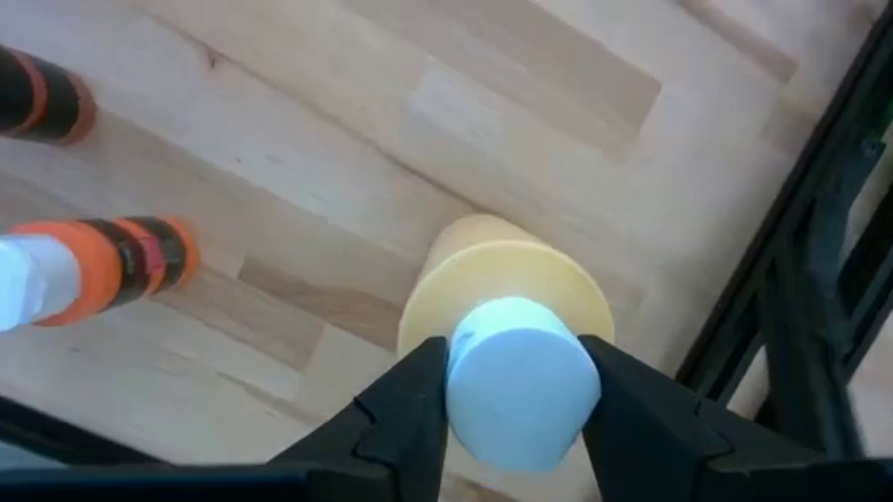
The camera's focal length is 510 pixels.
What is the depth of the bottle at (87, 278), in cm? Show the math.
Physical span ≈ 3.0 cm
Endpoints: (80, 221), (92, 314)
Apparent span = √((92 - 80)² + (314 - 221)²) = 94 px
Depth = focal length · physical span / apparent span = 510 · 3.0 / 94 = 16.3 cm
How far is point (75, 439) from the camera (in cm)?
23.5
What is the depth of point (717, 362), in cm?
25.2
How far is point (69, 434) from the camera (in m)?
0.235
